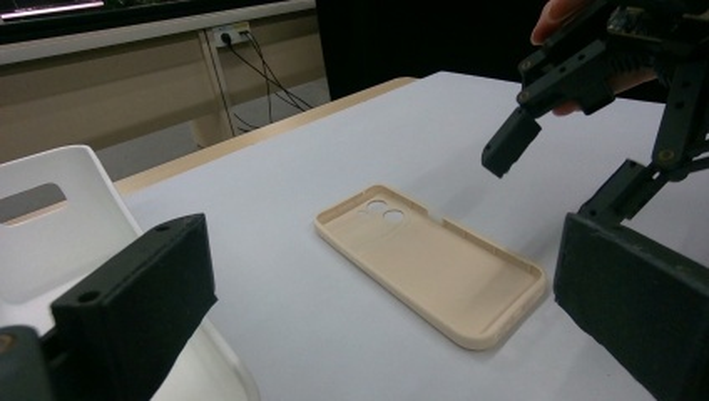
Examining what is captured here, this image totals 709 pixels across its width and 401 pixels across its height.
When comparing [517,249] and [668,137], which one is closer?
[668,137]

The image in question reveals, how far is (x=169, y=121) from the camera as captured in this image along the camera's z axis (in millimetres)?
1314

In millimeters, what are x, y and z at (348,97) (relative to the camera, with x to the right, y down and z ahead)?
(-6, -179, 637)

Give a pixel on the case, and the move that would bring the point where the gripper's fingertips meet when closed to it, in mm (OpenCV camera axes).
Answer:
[435,258], offset (51, 37, 154)

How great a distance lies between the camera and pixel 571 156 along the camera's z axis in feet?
1.243

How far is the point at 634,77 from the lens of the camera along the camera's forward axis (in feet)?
0.671

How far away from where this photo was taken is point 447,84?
61.6cm

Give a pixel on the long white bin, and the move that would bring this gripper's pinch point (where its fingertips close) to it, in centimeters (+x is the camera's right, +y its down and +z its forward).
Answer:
[52,219], offset (-22.8, 0.8, 14.8)

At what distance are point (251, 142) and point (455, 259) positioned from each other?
0.345 meters

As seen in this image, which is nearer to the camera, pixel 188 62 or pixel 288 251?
pixel 288 251

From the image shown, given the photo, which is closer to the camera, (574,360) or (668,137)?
(668,137)

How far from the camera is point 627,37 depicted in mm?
178

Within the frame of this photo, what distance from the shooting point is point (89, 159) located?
0.253 m

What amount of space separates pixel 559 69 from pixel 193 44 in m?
1.362

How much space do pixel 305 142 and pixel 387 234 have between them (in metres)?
0.210

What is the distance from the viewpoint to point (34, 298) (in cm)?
26.4

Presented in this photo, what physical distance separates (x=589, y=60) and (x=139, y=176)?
469 mm

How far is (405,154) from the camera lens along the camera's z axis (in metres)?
0.409

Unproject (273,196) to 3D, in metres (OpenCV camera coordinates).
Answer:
(-0.077, -0.003, 0.356)
